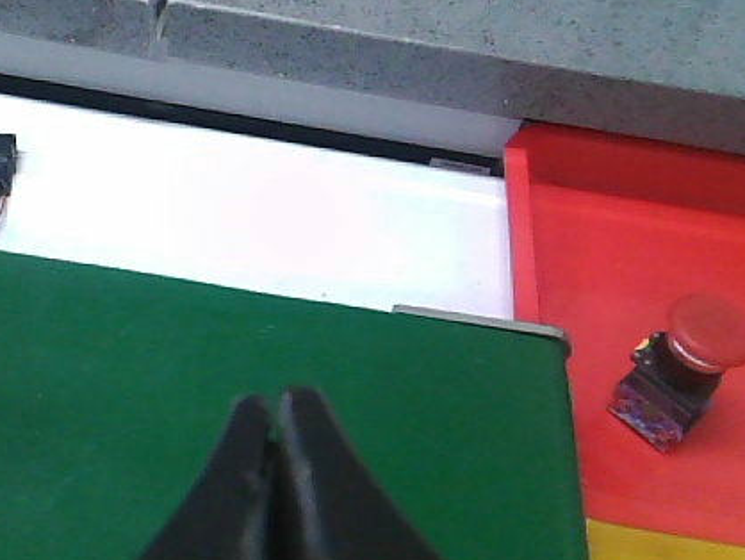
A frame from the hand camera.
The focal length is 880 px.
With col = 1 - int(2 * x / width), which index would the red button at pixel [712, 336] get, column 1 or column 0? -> column 0
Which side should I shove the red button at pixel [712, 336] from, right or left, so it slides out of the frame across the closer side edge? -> left
